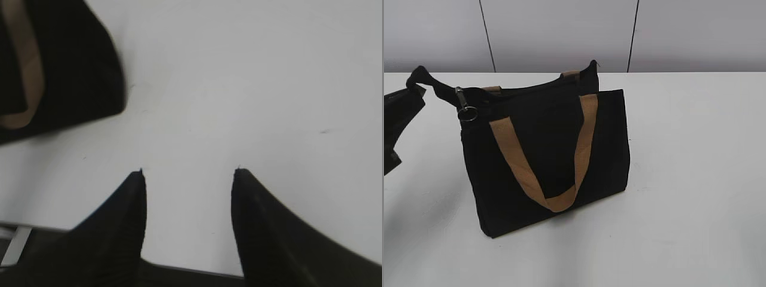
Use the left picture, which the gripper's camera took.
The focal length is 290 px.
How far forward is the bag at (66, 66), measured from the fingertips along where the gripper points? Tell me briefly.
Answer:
Something like 28.3 centimetres.
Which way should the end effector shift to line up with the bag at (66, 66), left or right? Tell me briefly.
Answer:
My answer: left.
